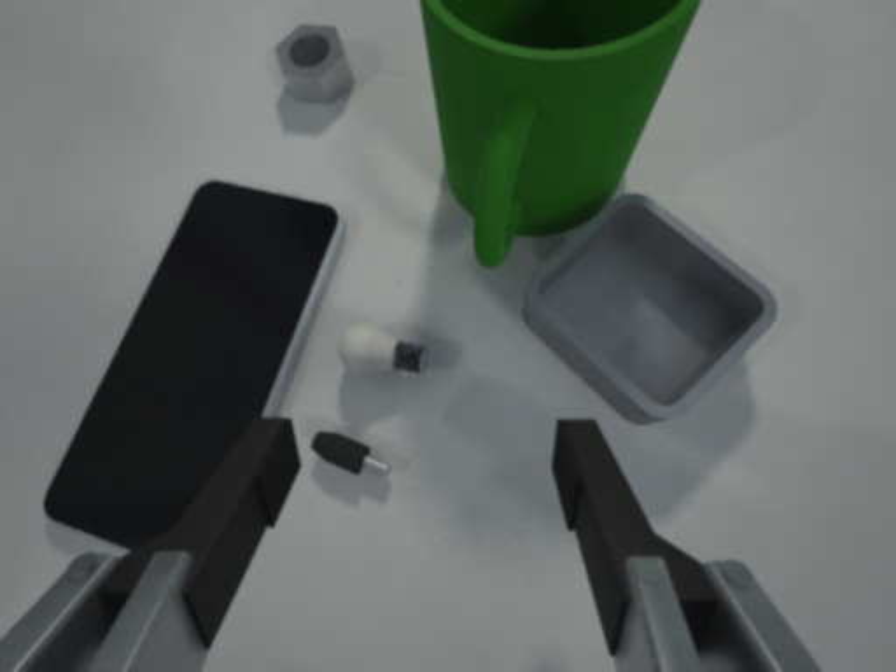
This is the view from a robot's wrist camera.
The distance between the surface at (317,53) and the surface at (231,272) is 12.6 cm.
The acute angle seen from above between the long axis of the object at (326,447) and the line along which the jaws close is 22°.
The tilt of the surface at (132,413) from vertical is 90°.
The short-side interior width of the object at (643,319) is 5.5 cm.
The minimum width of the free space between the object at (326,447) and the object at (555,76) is 8.1 cm.
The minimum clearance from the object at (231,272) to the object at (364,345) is 2.0 cm.
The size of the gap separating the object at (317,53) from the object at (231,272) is 5.5 cm.
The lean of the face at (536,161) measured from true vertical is 0°.
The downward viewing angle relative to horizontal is 73°.
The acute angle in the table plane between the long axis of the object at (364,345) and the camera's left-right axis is 11°.
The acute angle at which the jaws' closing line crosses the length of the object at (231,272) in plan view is 74°.
